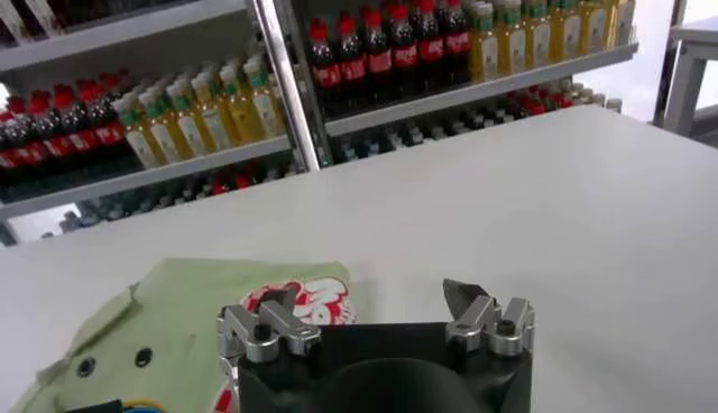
distance camera to the spot at (x=130, y=64):
120.6 cm
viewer distance to the spot at (x=397, y=204):
44.4 cm
depth reading for the spot at (x=477, y=95):
101.9 cm
the spot at (x=687, y=205) range from camera:
33.6 cm
distance to the spot at (x=459, y=116) minus distance to the spot at (x=201, y=119):
25.3 cm
the spot at (x=397, y=204) ↔ the spot at (x=201, y=119) distance:
78.2 cm
